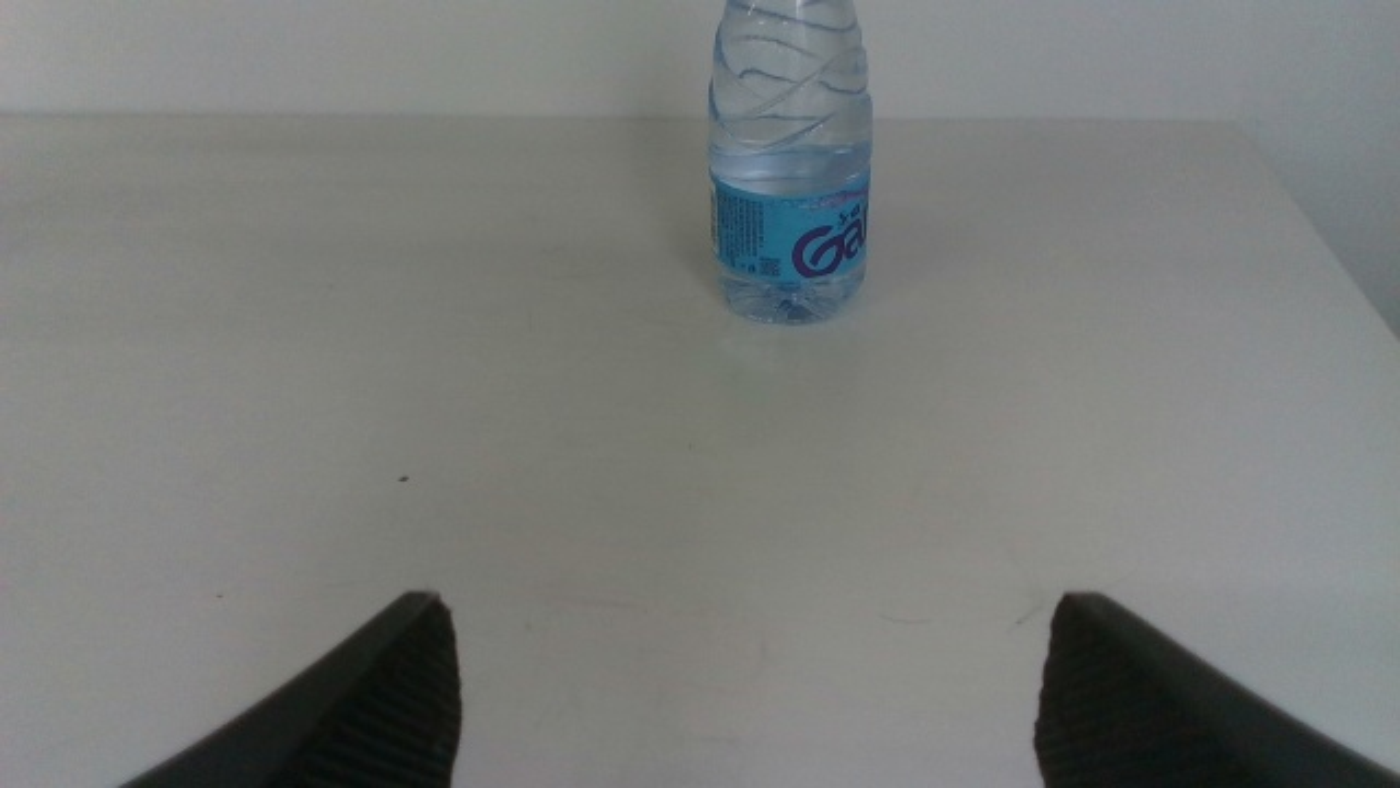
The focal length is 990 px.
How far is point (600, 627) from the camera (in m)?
0.297
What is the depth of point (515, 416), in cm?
38.3
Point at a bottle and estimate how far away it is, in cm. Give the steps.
Position in the image: (790, 99)
Endpoints: (709, 161), (869, 161)
Size in the image = 869 - 709 = 160 px
True size ≈ 6.5 cm
Distance from the camera = focal length · true size / size in the image = 990 · 6.5 / 160 = 40.2 cm
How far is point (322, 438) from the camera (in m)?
0.377
